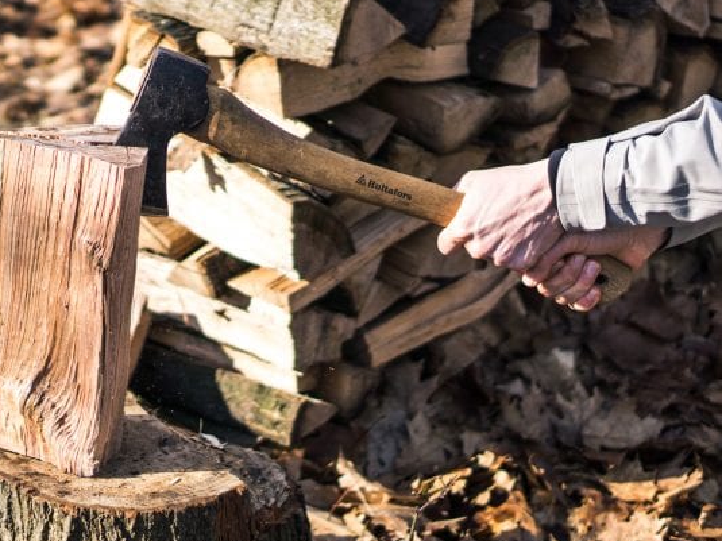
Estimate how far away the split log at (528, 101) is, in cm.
725.0
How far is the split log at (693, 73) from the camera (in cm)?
815.6
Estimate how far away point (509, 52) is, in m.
6.95
